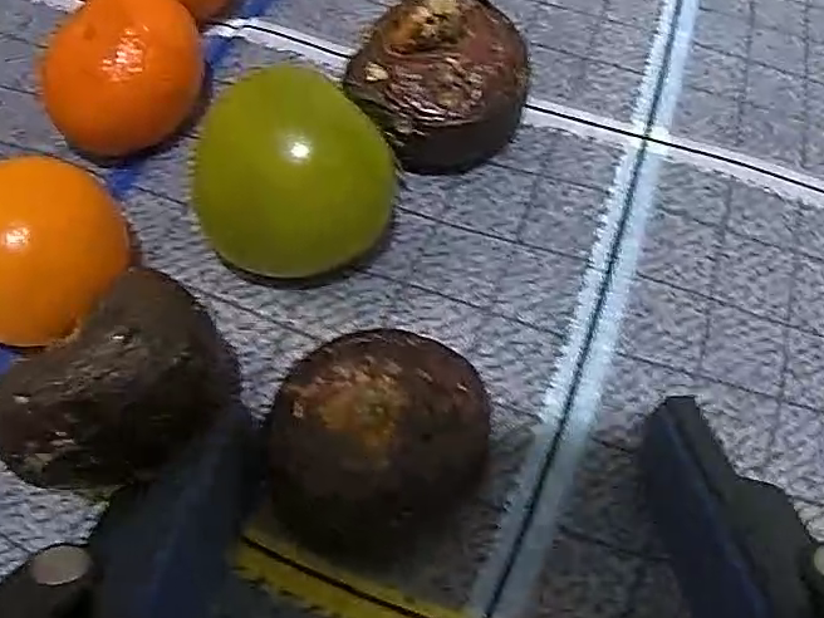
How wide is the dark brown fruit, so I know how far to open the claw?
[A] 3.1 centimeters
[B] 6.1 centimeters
[A] 3.1 centimeters
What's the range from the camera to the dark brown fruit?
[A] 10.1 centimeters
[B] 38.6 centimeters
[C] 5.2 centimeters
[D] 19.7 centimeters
[A] 10.1 centimeters
